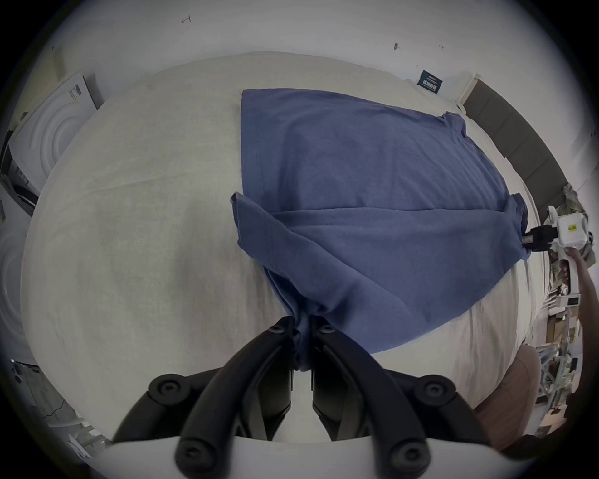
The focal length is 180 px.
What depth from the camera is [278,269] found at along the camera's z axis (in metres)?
0.121

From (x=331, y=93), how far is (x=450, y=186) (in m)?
0.253

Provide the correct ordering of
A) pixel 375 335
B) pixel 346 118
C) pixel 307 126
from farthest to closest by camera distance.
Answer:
1. pixel 346 118
2. pixel 307 126
3. pixel 375 335

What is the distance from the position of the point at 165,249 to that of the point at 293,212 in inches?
4.55

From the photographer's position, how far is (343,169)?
17.6 cm

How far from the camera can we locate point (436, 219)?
6.82 inches

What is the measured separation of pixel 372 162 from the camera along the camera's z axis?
0.188 m

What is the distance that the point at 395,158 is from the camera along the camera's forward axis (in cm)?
19.8

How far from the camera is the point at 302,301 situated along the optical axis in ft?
0.394

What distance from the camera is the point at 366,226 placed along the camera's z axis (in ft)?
0.504

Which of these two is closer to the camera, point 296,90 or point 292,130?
point 292,130

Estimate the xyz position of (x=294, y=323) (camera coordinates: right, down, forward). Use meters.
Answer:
(-0.003, 0.050, 0.099)

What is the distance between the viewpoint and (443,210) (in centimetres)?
18.0

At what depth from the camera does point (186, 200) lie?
14.1cm

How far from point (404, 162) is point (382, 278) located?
0.163 metres

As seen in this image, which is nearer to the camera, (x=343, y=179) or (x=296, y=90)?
(x=343, y=179)

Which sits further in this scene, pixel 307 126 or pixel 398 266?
pixel 307 126

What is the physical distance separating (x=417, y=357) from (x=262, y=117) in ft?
1.069

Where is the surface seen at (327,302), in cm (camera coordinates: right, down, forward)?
(1.9, 4.4, 11.9)

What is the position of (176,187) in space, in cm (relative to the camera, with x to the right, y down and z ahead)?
(-12.3, -5.2, 14.4)

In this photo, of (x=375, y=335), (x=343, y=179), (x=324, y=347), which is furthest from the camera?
(x=343, y=179)

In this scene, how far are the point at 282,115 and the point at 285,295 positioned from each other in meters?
0.218
